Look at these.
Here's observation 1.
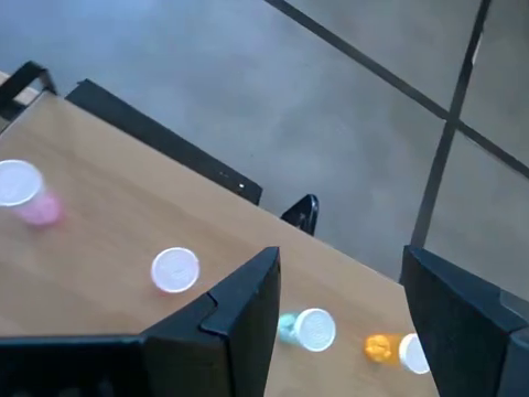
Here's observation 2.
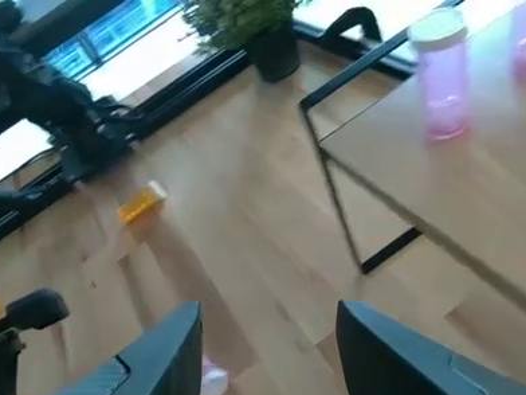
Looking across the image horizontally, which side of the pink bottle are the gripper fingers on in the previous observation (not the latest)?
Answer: right
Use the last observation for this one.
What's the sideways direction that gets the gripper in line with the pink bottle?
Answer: right
